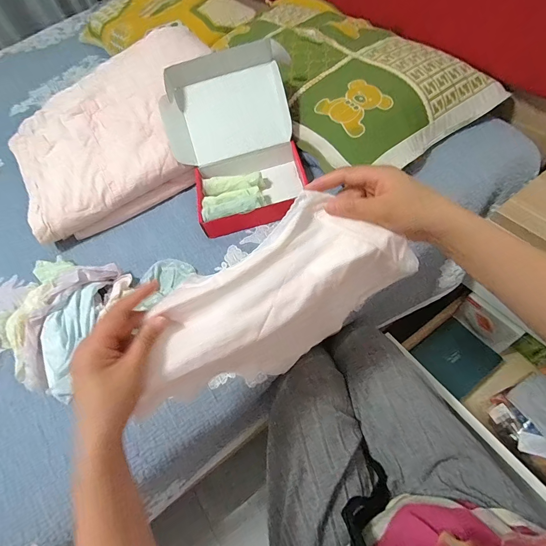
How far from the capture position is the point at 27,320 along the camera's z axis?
1.547 ft

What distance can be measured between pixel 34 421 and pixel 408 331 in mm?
755

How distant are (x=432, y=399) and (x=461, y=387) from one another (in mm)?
332

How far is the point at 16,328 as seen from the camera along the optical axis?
18.63 inches

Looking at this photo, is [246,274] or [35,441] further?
[35,441]

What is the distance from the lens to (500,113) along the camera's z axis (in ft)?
2.26

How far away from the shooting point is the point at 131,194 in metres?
0.63

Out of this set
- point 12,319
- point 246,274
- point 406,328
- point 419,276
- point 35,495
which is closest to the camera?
point 246,274

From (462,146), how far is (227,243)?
477 mm

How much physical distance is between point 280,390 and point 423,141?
1.685 feet

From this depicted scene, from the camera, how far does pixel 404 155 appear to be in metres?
0.59

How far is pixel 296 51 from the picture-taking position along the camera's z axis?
683 millimetres

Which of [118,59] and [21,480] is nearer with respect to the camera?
[21,480]

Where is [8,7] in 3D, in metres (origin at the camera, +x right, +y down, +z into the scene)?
(-1.005, -1.011, 1.253)

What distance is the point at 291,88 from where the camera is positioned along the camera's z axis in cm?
64.7

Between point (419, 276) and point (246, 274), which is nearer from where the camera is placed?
point (246, 274)

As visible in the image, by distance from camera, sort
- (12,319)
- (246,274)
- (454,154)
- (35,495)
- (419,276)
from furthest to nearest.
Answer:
(419,276), (454,154), (12,319), (35,495), (246,274)

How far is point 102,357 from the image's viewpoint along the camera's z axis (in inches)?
10.72

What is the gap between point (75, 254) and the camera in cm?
61.7

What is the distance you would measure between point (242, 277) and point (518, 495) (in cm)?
44.7

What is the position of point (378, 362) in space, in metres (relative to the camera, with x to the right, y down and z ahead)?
(0.168, 0.143, 0.526)

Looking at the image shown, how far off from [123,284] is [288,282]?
0.34 metres

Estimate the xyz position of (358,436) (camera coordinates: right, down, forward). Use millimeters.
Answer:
(130, 248, 500)
